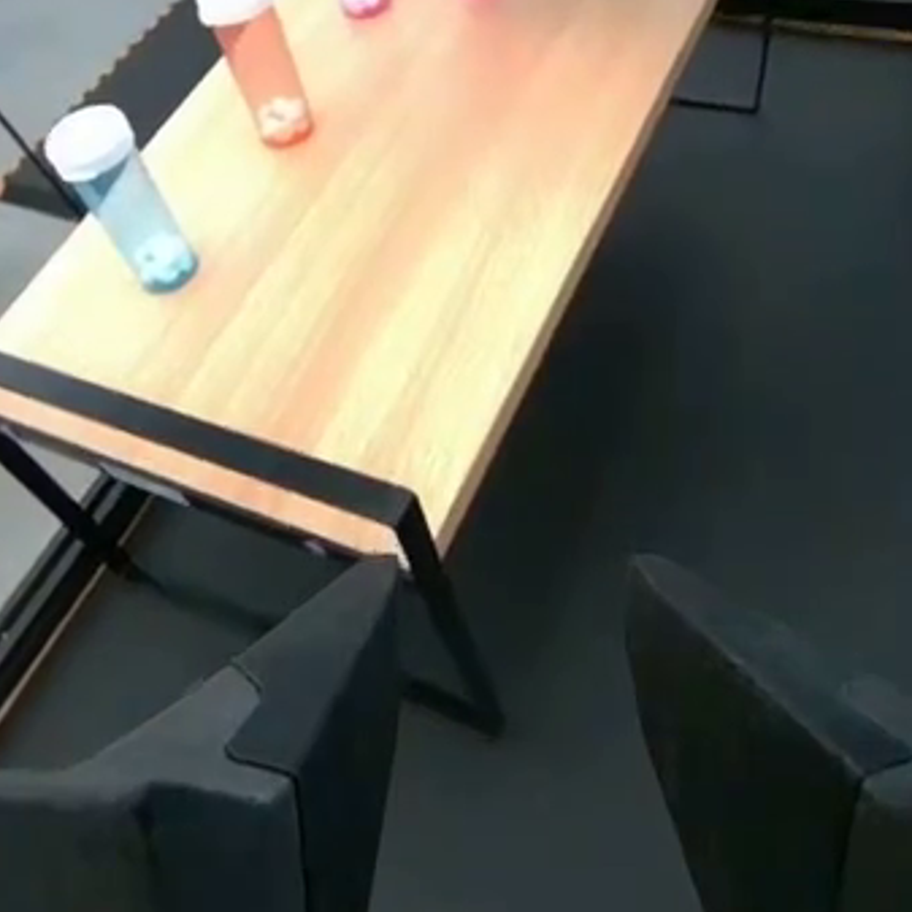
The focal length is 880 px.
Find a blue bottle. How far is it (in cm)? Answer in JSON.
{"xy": [90, 139], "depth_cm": 27.3}
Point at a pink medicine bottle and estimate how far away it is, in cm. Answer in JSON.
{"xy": [231, 9], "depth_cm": 30.1}
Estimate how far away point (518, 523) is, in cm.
40.9
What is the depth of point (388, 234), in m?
0.311
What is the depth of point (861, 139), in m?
0.492
